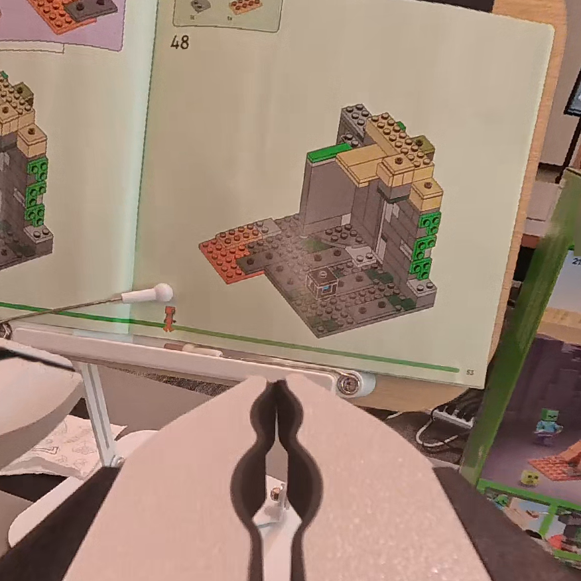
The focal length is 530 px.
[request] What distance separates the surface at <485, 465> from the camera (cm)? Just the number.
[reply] 37.6
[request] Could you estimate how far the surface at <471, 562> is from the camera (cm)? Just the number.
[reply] 7.0
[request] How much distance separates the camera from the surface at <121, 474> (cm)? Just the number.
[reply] 8.8
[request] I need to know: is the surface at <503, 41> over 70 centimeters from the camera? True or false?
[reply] false
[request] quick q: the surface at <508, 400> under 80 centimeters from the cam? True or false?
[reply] true
